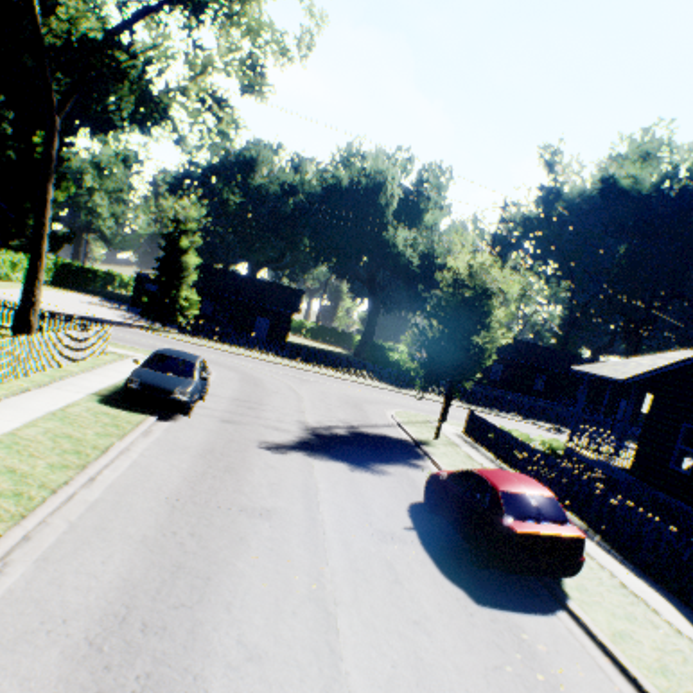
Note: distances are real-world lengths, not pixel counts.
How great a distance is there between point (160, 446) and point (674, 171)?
76.9 meters

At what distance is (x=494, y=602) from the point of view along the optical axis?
924 centimetres

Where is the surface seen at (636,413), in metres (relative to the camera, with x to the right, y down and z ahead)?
(32.05, 7.50, 60.23)

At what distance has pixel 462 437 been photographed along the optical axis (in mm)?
26244

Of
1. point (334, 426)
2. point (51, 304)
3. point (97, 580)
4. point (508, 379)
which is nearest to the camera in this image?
point (97, 580)

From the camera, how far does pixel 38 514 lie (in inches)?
344

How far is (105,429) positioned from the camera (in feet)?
45.8

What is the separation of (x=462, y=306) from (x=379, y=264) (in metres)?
38.8

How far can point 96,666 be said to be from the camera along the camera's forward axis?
5.74m

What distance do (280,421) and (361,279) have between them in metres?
47.1

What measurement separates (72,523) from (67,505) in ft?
2.36

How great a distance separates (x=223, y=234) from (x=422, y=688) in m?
75.5

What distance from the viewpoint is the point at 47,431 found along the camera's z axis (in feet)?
42.2

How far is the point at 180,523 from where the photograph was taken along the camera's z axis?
385 inches

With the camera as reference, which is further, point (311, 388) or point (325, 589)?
point (311, 388)

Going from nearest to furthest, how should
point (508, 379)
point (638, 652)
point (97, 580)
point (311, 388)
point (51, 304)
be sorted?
1. point (97, 580)
2. point (638, 652)
3. point (311, 388)
4. point (51, 304)
5. point (508, 379)

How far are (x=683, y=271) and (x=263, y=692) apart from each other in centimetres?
7558

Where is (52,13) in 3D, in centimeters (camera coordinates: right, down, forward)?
(-2539, -2871, 5721)

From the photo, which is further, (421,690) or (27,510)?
(27,510)

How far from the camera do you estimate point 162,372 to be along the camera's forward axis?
17877 mm

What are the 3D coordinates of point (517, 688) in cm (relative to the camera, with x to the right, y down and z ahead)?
(222, 443, 678)

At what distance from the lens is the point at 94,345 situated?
930 inches

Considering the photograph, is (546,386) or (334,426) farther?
(546,386)
